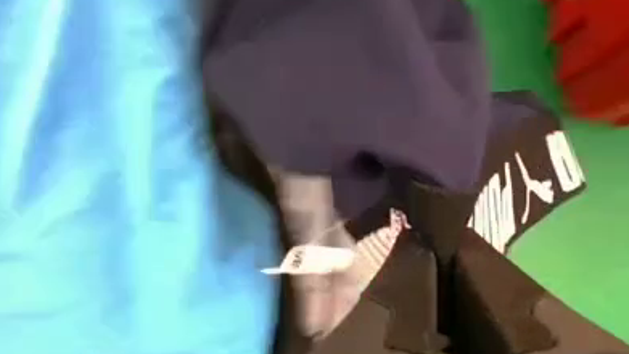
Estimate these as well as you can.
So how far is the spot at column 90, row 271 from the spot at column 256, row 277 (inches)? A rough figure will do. 3 inches
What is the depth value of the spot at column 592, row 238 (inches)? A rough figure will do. 15 inches
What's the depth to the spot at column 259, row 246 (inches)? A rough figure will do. 11 inches
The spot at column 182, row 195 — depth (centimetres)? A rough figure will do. 27 centimetres
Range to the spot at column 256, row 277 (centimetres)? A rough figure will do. 28 centimetres
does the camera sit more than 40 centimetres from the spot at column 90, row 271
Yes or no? No
